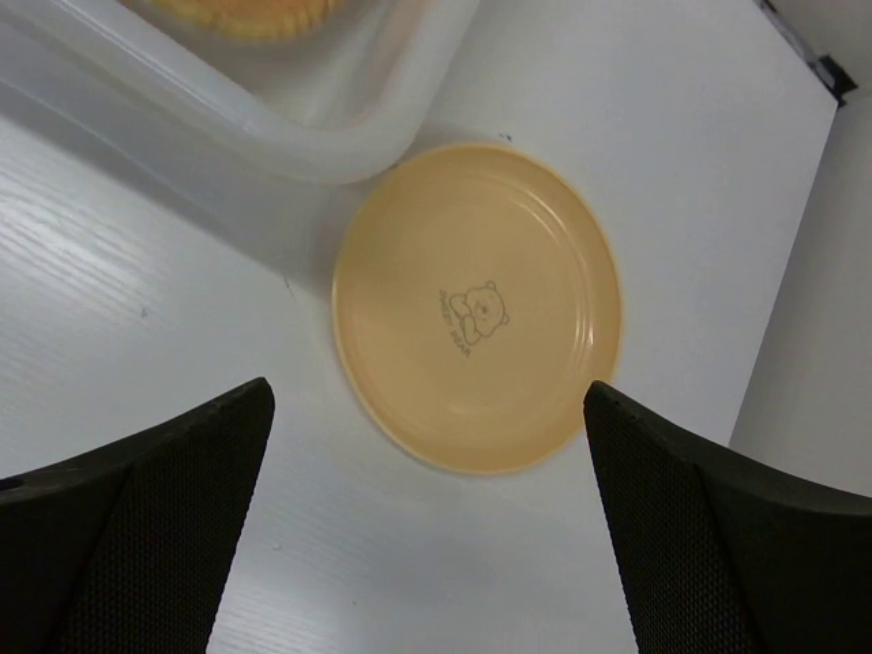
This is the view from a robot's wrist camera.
How far are you from the plastic bin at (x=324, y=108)? Measure from the fingertips. Tell me briefly.
Answer: 22 centimeters in a straight line.
Is the round plate at (x=477, y=296) still farther away than 20 centimeters along the line the tool tip is pointing? Write 1 for yes and 0 for no.
Answer: 0
how far left-right is the round plate at (x=477, y=296) relative to the hand
Tell me briefly.
Answer: Estimate: 2 centimeters right.
